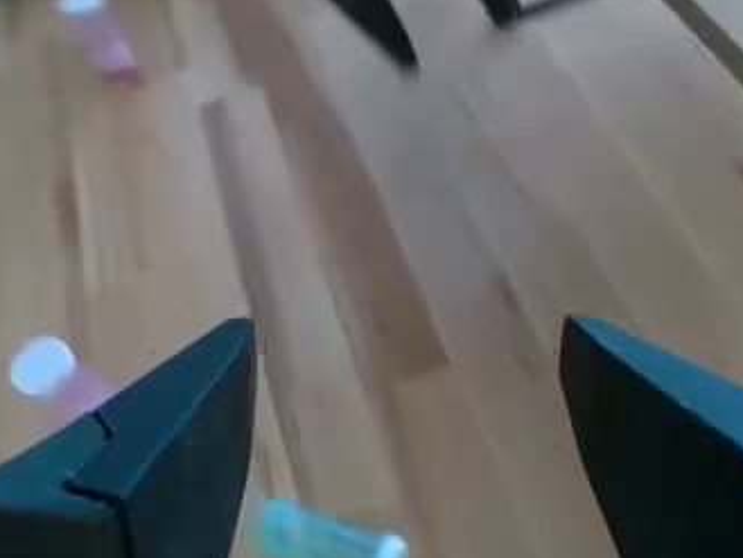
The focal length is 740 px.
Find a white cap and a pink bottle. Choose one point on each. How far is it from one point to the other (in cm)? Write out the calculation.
White cap: pixel (44, 364), depth ≈ 32.4 cm
Pink bottle: pixel (89, 14), depth ≈ 47.5 cm
Offset in the image plane ≈ 20.1 cm
Depth offset = 47.5 - 32.4 = 15.1 cm
Distance = √(offset in the image plane² + depth offset²) = √(20.1² + 15.1²) = 25.1 cm
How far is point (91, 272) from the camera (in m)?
0.422
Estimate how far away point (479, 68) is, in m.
0.455
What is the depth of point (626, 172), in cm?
39.2
